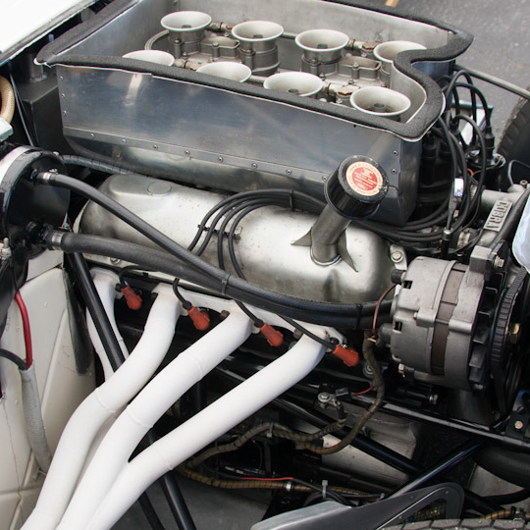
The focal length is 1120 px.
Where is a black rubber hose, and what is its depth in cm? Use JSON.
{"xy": [194, 259], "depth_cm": 134.7}
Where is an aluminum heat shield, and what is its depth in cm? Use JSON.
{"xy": [249, 109], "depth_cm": 137.1}
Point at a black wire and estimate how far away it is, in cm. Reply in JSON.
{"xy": [512, 90], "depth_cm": 163.5}
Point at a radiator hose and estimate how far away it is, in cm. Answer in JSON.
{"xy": [512, 459], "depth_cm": 138.7}
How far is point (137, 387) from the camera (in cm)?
142.0
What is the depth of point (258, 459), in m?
1.589
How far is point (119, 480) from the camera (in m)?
1.381
